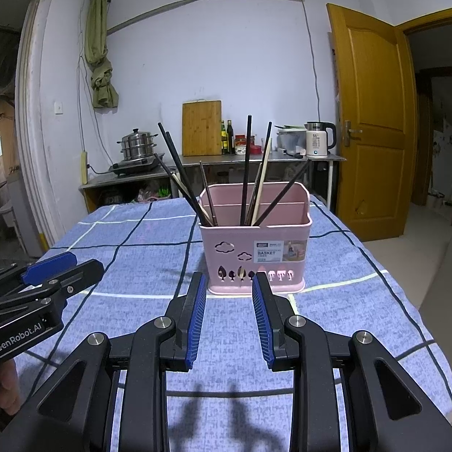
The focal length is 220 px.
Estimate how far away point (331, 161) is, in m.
1.286
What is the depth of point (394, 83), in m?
1.102
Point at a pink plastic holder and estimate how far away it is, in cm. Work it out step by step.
Pixel: (274, 247)
Edge pixels: (202, 240), (308, 237)
Span in the image = √((308 - 202)² + (240 - 237)²) = 106 px
Real span ≈ 13.6 cm
Distance = focal length · real span / span in the image = 220 · 13.6 / 106 = 28.2 cm
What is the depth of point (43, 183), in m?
1.014
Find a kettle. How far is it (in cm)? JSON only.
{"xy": [316, 134], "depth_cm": 123.3}
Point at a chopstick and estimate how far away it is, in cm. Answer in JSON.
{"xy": [272, 205], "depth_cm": 29.7}
